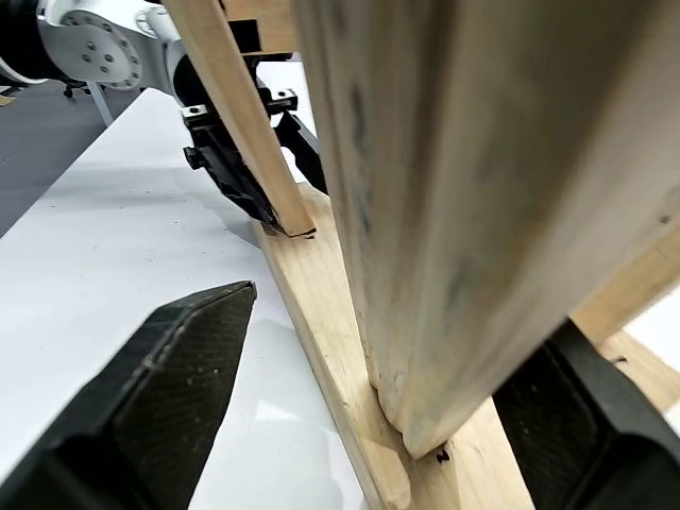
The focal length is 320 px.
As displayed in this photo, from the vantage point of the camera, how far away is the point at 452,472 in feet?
0.38

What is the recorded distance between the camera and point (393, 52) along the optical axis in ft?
0.14

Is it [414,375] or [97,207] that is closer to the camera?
[414,375]

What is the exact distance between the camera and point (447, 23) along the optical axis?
38 millimetres

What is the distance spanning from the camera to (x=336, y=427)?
147 mm

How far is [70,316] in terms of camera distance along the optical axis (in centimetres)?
19.5

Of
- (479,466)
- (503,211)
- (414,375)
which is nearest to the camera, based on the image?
(503,211)

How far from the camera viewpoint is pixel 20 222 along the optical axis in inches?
10.50

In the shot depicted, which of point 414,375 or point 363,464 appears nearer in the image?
point 414,375

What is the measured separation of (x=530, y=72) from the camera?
3.5 centimetres

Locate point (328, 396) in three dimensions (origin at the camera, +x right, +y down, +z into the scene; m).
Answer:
(-0.011, 0.059, 0.152)

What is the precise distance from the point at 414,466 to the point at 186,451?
0.08m

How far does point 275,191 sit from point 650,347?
233mm

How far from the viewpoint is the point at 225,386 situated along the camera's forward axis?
8.2 centimetres

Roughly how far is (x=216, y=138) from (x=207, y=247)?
78 mm

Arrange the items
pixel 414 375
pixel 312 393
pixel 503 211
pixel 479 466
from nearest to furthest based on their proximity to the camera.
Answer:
1. pixel 503 211
2. pixel 414 375
3. pixel 479 466
4. pixel 312 393

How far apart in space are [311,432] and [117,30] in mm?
295

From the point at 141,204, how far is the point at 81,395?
0.29 m

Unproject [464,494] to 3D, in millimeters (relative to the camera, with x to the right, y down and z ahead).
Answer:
(39, 77, 111)

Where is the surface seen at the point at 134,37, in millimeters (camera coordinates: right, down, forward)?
(-154, -165, 226)

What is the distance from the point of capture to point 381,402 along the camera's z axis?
130 mm

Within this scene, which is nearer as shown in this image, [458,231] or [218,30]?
[458,231]
